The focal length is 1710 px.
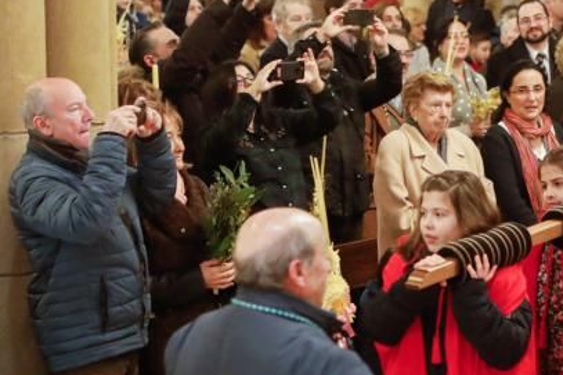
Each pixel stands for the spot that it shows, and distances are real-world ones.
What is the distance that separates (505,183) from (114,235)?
5.36 ft

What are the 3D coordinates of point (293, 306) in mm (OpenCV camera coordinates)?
(28, 262, 3799)

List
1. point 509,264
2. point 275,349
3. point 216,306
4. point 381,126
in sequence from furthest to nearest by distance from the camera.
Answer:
point 381,126 → point 216,306 → point 509,264 → point 275,349

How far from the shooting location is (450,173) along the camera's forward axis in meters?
5.15

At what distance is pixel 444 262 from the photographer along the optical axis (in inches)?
188

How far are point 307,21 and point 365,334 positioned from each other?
9.64 feet

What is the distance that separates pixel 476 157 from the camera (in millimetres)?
6986

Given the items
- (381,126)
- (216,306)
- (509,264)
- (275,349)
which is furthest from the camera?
(381,126)

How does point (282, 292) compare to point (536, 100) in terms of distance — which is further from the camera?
point (536, 100)

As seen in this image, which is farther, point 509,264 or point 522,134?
point 522,134

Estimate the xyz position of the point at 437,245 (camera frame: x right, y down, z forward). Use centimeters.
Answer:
(47, 17, 509)

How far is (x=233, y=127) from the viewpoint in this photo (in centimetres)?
687

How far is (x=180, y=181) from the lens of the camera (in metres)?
6.30

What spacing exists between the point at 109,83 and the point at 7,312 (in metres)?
0.93

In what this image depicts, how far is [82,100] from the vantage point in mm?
5701

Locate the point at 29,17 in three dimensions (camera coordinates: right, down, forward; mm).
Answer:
(-886, -602, 6110)

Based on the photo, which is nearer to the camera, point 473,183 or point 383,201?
point 473,183

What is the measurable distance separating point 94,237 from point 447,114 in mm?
1733

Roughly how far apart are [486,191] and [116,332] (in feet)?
4.80

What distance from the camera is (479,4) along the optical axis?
44.9 ft

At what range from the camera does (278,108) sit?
7.00m

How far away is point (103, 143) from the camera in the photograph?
555cm

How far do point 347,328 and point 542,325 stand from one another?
2.47 ft
